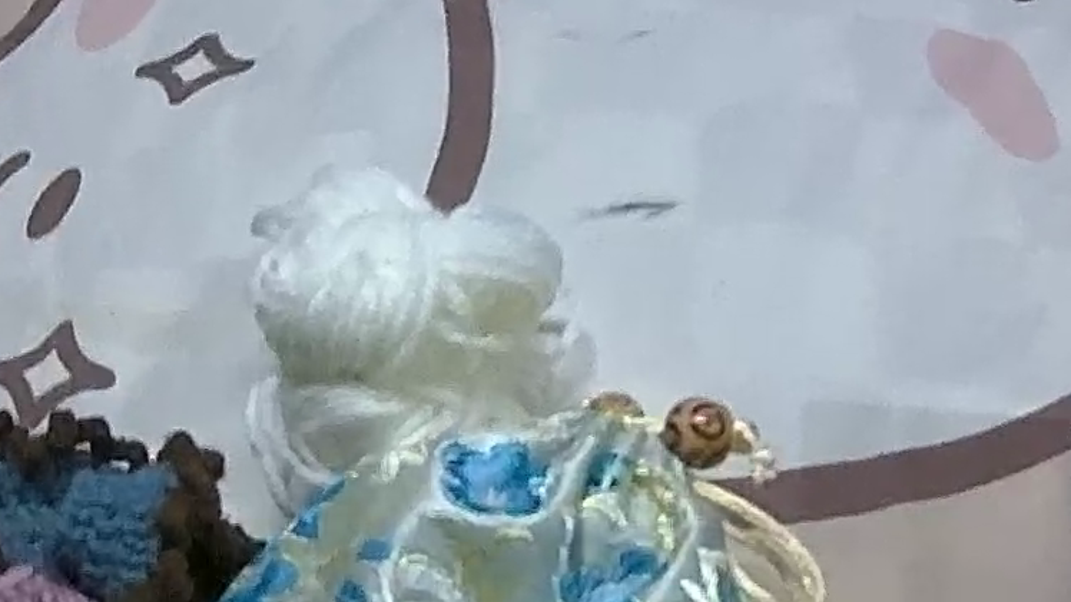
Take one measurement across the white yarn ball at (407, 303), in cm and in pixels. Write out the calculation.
Real size ≈ 5.5 cm
Edge pixels: (273, 355), (557, 246)
Size in pixels = √((557 − 273)² + (355 − 246)²) = 304 px
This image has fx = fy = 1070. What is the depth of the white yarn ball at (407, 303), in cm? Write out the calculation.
Distance from the camera = focal length × real size / size in pixels = 1070 × 5.5 / 304 = 19.4 cm
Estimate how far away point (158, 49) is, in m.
0.293
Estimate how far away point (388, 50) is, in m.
0.279
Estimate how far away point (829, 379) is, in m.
0.220
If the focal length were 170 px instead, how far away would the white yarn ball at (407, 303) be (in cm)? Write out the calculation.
Distance from the camera = focal length × real size / size in pixels = 170 × 5.5 / 304 = 3.1 cm
